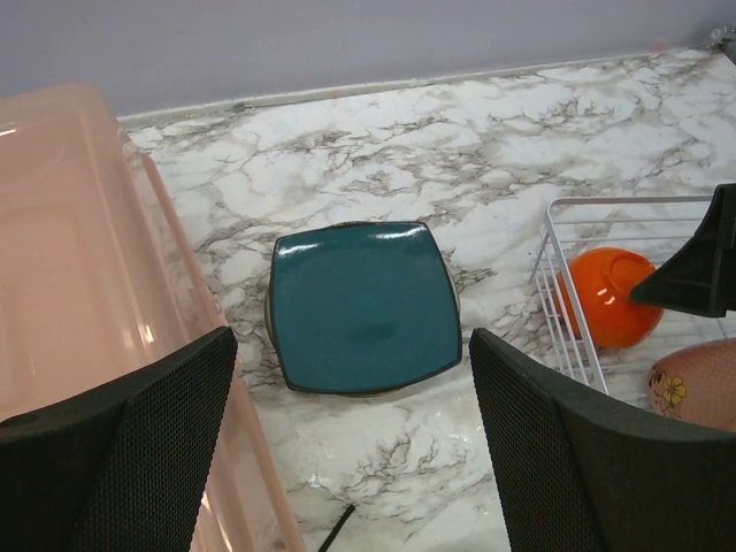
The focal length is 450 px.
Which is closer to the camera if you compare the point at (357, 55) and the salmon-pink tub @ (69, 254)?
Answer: The salmon-pink tub @ (69, 254).
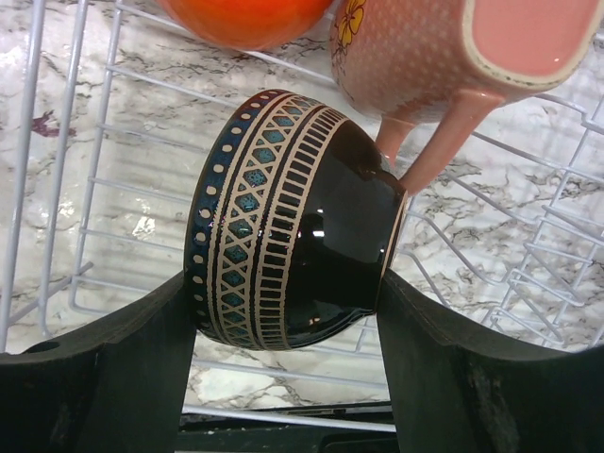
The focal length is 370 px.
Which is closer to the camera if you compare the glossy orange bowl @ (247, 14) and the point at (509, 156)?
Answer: The glossy orange bowl @ (247, 14).
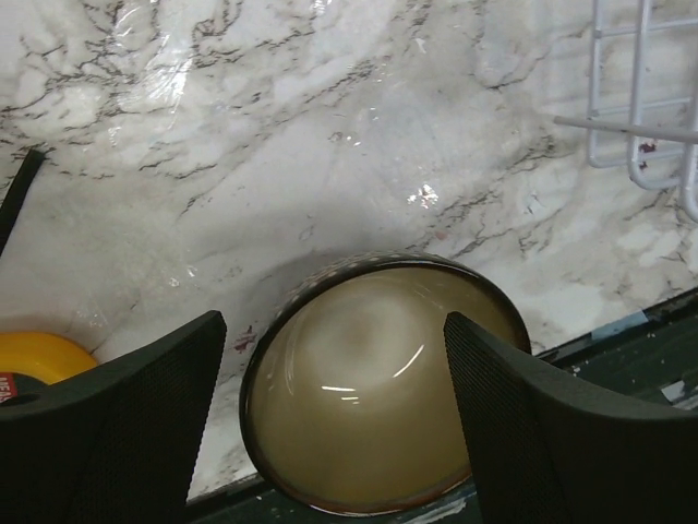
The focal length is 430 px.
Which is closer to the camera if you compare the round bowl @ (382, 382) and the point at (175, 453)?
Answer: The point at (175, 453).
